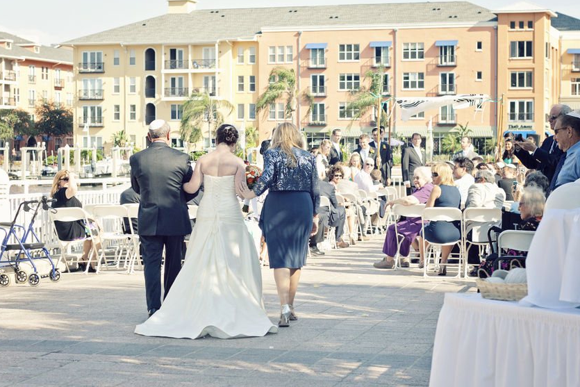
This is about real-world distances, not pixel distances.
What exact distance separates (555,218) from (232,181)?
386 cm

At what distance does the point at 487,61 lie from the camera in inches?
2512

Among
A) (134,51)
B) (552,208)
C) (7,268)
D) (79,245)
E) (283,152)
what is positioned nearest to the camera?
(552,208)

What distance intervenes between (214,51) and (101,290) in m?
65.5

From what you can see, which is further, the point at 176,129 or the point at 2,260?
the point at 176,129

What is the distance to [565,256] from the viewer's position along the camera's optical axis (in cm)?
319

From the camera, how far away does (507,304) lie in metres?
3.33

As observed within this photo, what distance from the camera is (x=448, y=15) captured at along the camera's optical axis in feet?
220

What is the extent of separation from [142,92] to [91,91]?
242 inches

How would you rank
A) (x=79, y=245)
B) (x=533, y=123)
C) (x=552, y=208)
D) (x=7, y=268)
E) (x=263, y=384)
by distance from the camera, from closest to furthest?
(x=552, y=208) → (x=263, y=384) → (x=7, y=268) → (x=79, y=245) → (x=533, y=123)

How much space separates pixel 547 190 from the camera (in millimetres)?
7348

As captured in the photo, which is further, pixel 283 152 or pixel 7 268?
pixel 7 268

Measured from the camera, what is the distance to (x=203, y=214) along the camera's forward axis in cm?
664

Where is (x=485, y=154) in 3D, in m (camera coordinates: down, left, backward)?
(-3.26, -16.38, -60.41)

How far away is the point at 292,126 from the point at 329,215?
6.11 meters

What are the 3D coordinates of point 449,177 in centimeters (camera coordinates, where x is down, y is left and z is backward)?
(-22, -223, -1006)

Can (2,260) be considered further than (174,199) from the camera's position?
Yes

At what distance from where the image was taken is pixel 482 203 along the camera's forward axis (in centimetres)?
1000

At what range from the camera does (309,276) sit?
9.79 m

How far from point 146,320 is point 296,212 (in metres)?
1.64

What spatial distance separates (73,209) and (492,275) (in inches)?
290

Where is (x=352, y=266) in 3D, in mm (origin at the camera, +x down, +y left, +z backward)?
(1096, -940, -10822)

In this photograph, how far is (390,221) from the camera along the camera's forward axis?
16723 millimetres
